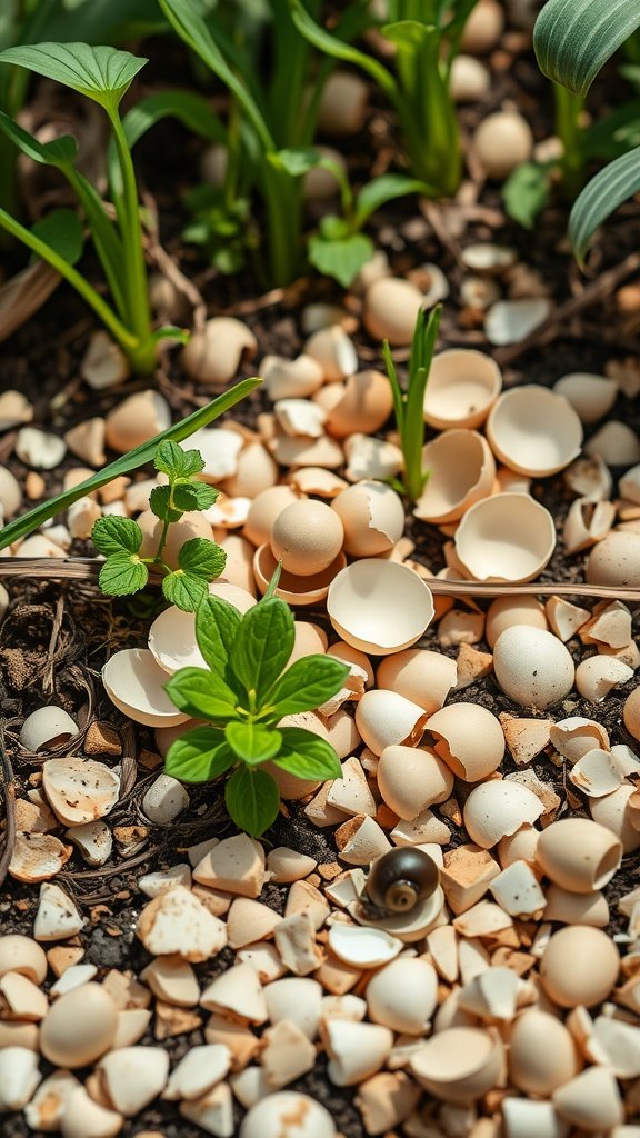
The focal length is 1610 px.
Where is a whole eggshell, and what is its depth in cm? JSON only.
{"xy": [532, 666], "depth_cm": 72.4}
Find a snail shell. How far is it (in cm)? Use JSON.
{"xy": [399, 882], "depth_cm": 66.3}
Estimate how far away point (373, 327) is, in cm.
84.0
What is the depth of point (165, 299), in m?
0.85
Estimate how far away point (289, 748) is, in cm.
68.2
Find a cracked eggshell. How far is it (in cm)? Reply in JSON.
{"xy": [379, 606], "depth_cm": 74.7}
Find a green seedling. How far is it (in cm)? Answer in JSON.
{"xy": [252, 709], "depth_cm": 69.5}
